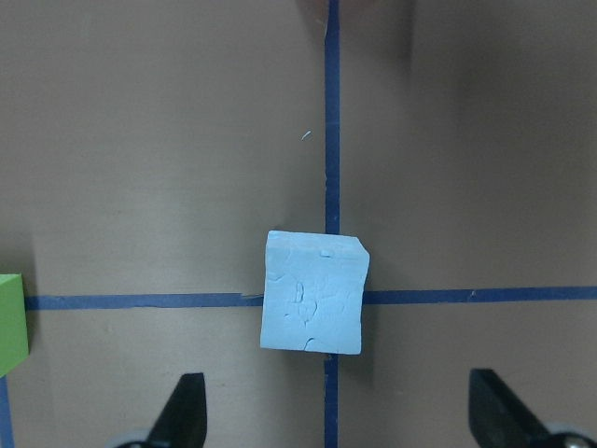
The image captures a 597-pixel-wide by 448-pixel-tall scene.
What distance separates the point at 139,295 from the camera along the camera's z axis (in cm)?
30.3

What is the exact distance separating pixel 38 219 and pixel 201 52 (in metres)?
0.157

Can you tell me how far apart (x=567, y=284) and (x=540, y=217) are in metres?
0.054

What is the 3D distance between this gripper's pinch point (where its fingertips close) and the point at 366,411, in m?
0.182

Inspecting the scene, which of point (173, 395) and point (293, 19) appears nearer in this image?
point (173, 395)

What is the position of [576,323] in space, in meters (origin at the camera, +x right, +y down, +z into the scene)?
(0.200, 0.071, 0.314)

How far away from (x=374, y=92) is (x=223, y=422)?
258 mm

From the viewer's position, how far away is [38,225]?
29.4 cm

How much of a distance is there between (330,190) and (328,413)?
16.4cm

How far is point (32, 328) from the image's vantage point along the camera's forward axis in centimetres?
30.5

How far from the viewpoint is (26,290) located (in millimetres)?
300

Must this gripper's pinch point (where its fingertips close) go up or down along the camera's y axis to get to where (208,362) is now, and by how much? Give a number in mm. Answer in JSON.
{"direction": "down", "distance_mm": 41}

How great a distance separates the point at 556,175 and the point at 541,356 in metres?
0.132

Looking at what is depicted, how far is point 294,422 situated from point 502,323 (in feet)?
0.552

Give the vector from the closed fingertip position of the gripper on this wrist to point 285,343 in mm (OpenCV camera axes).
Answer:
(-21, 10, 88)

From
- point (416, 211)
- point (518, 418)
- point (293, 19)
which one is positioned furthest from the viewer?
point (416, 211)

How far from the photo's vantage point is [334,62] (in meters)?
0.283

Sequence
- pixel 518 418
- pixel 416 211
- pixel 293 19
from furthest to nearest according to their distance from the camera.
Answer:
pixel 416 211 → pixel 293 19 → pixel 518 418

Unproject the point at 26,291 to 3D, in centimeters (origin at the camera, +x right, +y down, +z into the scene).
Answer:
(-19.1, 4.6, 30.0)

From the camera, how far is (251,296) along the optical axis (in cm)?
30.5

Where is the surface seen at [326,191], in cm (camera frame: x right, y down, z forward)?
(1.7, -2.3, 29.5)

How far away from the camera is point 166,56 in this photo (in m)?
0.279

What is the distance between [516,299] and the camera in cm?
31.0

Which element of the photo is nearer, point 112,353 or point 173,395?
point 173,395

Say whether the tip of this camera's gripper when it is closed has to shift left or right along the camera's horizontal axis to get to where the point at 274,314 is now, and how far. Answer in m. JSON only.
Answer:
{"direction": "left", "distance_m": 0.027}

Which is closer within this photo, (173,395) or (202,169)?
(173,395)

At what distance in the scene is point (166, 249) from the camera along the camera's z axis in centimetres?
29.9
